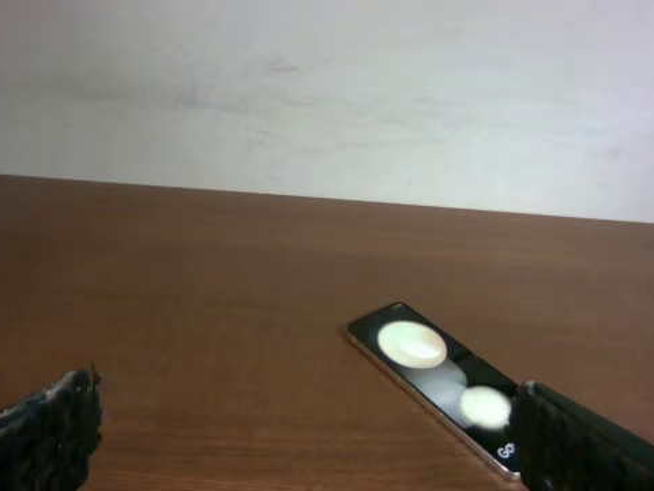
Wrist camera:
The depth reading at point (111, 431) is 11.2 inches.
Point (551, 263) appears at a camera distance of 20.6 inches.
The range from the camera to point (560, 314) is 17.2 inches.
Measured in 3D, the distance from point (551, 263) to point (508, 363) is 8.0 inches.
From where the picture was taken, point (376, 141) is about 23.6 inches away.
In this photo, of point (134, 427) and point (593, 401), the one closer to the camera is point (134, 427).
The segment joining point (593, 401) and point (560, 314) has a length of 4.4 inches.
